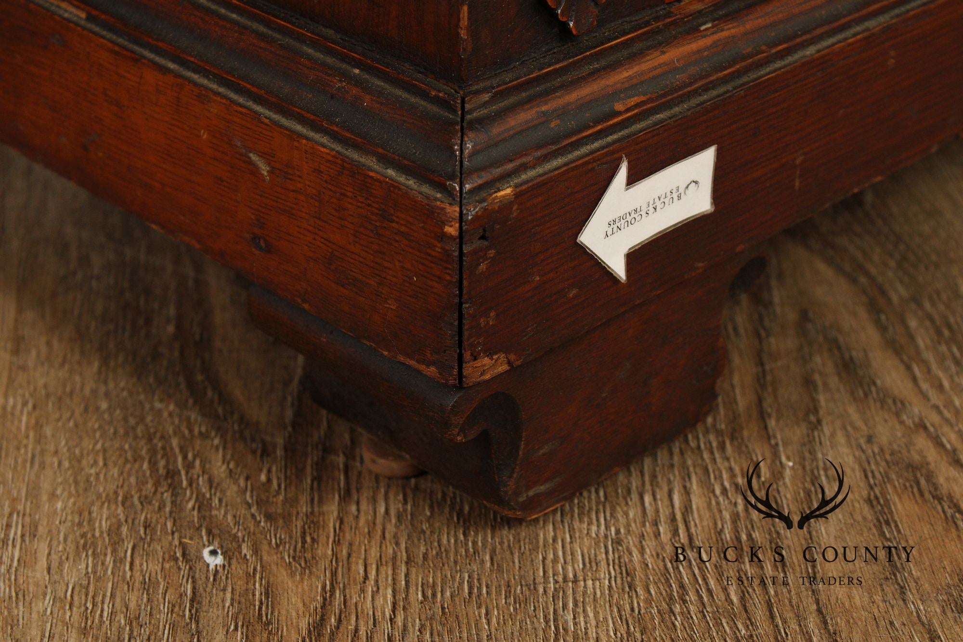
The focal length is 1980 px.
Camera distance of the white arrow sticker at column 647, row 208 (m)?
Roughly 0.616 m from the viewpoint.
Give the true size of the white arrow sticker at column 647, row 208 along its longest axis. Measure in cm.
Maybe 4.8 cm.
